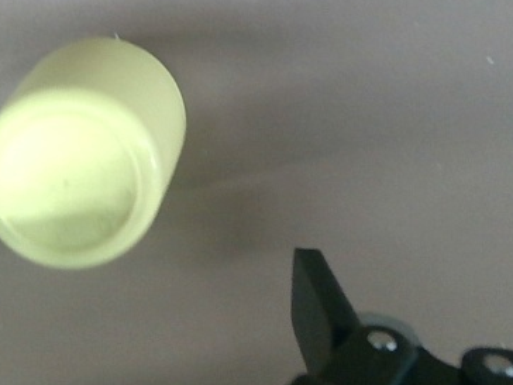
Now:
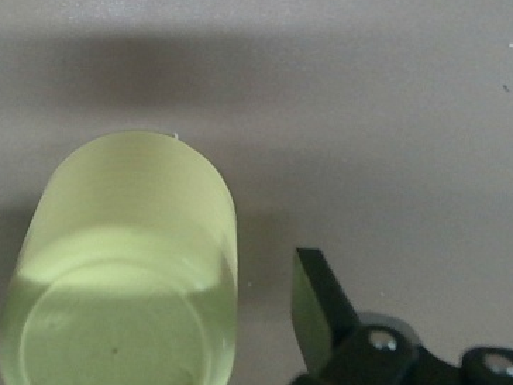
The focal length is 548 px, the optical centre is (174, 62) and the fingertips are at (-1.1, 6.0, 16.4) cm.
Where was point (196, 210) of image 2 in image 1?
[135, 82]
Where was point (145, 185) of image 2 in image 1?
[90, 67]
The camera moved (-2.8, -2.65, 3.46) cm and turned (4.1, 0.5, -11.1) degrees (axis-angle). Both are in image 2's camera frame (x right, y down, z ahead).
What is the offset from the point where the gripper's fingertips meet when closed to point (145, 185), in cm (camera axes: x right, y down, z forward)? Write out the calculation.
In image 1: (90, 67)
Lens distortion: small
Without the rotation = (90, 67) rotated by (-4.1, -0.5, 11.1) degrees = (82, 89)
Parallax in y = 89 - 185 = -96 px
Pixels from centre = 89 - 62 = 27 px
Depth = (focal length · move down - pixels from centre · move ahead) / parallax = (548 · (-2.65) - 27 · 3.46) / (-96) = (-1452.2 - 93.42) / (-96) = -1545.62 / (-96) = 16.1 cm
Right of the camera = (x - centre x) · depth / focal length = (145 - 174) · 16.1 / 548 = -0.9 cm
Down from the camera = (y - centre y) · depth / focal length = (185 - 62) · 16.1 / 548 = 3.6 cm
Offset = (right, down, depth) - fingertips = (-0.9, 3.6, 16.1) - (-1.1, 6.0, 16.4) = (0.2, -2.4, -0.3) cm
If I closed now, would that point be between the fingertips? no
